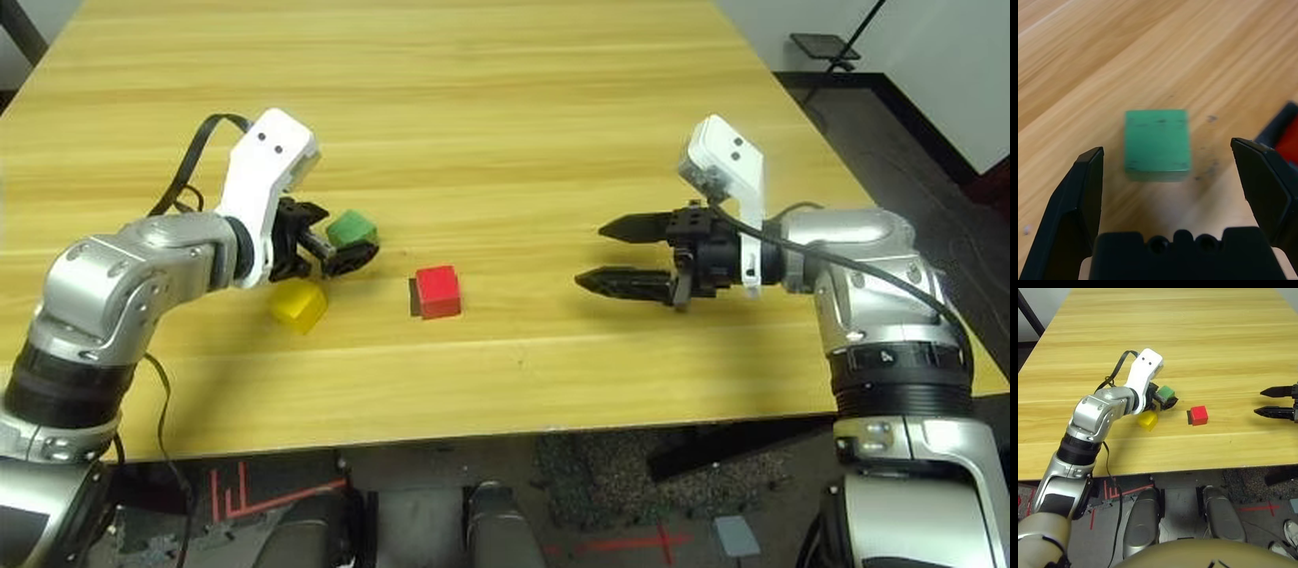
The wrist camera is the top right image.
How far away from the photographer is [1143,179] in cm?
16.6

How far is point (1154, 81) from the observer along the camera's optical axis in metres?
0.212

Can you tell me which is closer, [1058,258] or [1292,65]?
[1058,258]

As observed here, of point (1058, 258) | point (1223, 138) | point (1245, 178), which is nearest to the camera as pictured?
point (1058, 258)

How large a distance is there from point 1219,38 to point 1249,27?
34mm

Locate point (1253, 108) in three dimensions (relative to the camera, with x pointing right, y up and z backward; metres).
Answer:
(0.082, 0.028, -0.206)

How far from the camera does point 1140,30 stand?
0.231 m

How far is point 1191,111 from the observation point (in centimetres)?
20.3

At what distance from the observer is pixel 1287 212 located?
81 mm

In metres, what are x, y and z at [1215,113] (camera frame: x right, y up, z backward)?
(0.050, 0.023, -0.203)

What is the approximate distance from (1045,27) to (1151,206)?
201mm

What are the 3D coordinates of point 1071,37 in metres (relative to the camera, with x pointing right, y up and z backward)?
(-0.086, 0.101, -0.221)

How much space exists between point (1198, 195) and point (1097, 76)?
0.138 meters

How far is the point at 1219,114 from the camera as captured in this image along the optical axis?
20.3 centimetres

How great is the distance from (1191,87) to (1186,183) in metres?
0.087

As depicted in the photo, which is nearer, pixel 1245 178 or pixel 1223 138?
pixel 1245 178

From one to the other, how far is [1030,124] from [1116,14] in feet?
0.467

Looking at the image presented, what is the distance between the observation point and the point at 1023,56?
0.211 metres

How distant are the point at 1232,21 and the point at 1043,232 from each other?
253 millimetres

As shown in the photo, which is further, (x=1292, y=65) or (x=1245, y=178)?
(x=1292, y=65)

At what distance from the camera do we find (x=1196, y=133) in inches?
7.66

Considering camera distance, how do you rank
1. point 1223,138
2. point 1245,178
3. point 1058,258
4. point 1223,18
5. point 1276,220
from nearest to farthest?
point 1058,258 < point 1276,220 < point 1245,178 < point 1223,138 < point 1223,18

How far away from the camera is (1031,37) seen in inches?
8.62
